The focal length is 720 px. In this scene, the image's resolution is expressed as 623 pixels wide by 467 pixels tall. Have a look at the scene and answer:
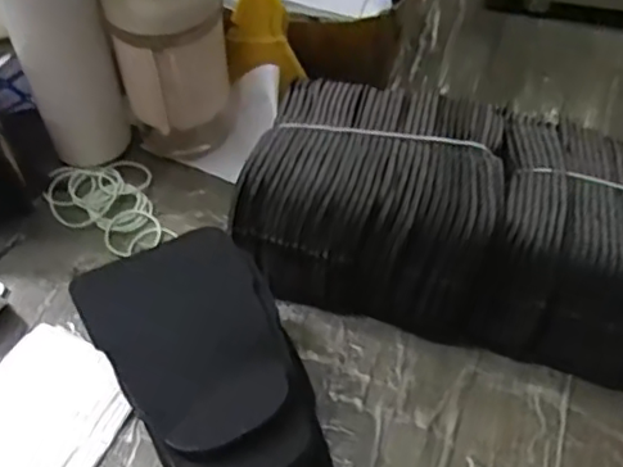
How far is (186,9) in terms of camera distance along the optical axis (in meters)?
0.49

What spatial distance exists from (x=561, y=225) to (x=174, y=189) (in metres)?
0.29

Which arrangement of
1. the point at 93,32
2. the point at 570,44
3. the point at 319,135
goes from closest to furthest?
the point at 319,135 → the point at 93,32 → the point at 570,44

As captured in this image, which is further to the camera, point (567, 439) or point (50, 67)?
point (50, 67)

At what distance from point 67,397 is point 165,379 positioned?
4.04 inches

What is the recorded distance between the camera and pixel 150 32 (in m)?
0.49

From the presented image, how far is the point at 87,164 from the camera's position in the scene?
0.59 m

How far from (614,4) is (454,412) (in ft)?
1.31

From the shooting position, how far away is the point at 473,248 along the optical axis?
414 millimetres

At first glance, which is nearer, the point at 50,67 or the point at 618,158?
the point at 618,158

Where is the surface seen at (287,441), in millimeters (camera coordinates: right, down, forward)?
(-13, 107, 360)

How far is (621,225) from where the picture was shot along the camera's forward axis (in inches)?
16.18

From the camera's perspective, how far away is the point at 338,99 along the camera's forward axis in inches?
19.77

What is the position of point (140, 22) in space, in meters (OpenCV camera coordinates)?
(-0.112, -0.136, 0.480)

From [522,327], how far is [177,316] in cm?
21.1

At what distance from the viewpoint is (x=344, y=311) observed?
0.50 meters

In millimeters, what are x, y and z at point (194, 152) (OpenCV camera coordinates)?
(-95, -65, 587)

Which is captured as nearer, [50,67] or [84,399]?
[84,399]

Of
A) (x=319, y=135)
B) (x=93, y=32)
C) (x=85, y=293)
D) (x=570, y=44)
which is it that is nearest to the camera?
(x=85, y=293)

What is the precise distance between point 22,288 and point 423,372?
11.42 inches

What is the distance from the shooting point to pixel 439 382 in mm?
462

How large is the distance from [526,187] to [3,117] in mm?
401

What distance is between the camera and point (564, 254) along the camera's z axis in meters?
0.40
